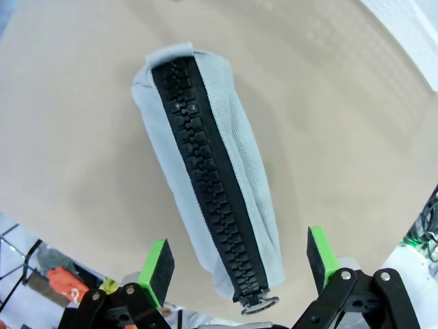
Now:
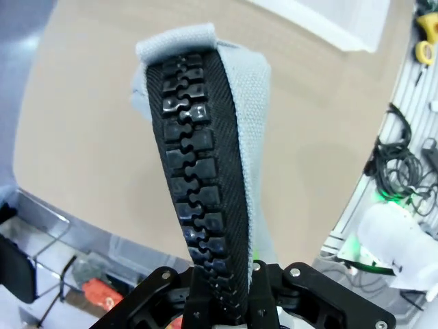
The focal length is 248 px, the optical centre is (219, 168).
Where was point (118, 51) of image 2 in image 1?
[152, 6]
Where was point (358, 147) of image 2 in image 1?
[417, 199]
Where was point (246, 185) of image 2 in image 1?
moved
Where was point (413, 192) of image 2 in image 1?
[432, 239]
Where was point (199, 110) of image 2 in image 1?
moved
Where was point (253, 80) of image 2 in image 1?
moved
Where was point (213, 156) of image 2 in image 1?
moved
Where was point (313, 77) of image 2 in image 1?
[403, 113]
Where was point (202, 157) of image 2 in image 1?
moved
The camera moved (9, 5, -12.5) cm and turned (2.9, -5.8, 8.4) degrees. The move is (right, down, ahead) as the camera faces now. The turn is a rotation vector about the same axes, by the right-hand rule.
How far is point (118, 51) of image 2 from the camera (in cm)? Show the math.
Match in image 1: (152, 6)
Lens distortion: too large to triangulate
Depth ≈ 31.7 cm
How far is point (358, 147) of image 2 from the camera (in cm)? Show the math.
Match in image 1: (417, 199)
Lens distortion: too large to triangulate
Depth ≈ 37.4 cm
